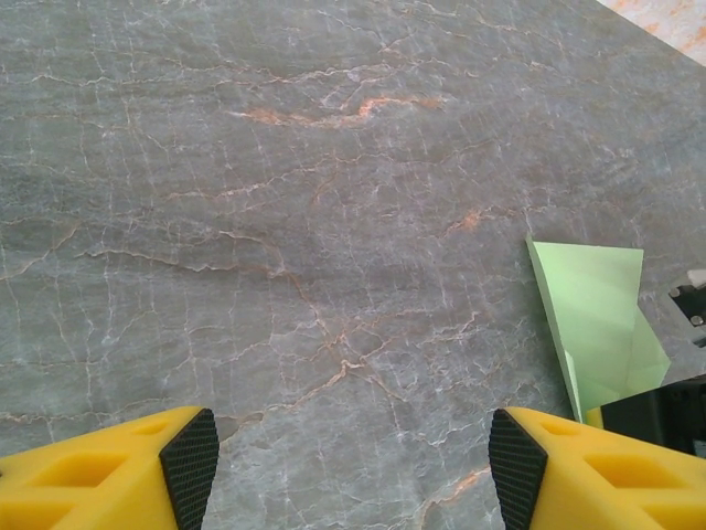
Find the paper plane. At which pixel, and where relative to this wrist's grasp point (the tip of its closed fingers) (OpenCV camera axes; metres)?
[596, 320], offset (0.189, 0.007, 0.235)

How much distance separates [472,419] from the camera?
28.0cm

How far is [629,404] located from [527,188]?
0.609 feet

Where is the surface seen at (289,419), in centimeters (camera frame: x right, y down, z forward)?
(-3.1, 8.2, 23.1)

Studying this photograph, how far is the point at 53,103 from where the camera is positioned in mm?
224

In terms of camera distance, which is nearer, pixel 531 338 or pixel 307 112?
pixel 307 112

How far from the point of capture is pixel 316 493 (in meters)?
0.227

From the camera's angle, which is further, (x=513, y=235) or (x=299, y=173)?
(x=513, y=235)

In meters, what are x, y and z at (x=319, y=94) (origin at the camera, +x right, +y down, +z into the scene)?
(-0.020, -0.119, 0.300)

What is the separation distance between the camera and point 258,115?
0.900ft

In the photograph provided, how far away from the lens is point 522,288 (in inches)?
13.05

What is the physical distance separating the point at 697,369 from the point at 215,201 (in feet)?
1.475

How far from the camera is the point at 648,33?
55.8cm

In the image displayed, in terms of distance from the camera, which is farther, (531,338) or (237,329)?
(531,338)

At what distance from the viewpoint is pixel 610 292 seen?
0.340 m

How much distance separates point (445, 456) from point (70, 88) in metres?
0.298

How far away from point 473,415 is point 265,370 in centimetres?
14.2

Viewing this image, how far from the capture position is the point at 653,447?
7.0cm
